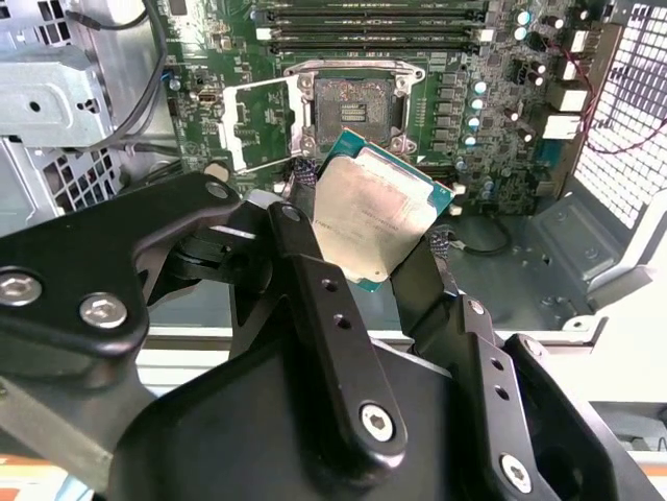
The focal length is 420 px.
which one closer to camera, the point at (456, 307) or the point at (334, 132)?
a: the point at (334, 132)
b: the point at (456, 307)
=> b
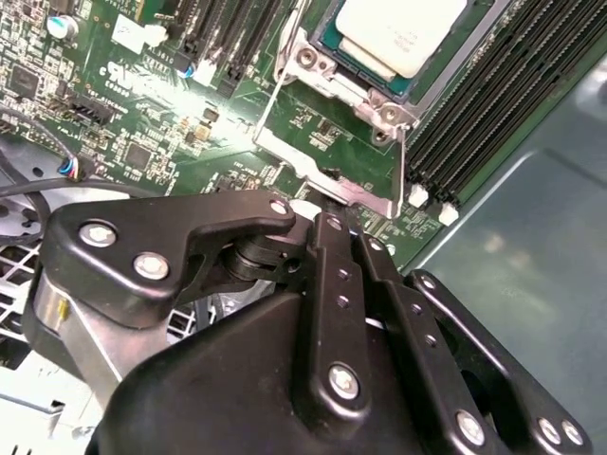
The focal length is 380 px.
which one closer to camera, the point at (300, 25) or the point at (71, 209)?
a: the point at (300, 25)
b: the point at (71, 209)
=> b
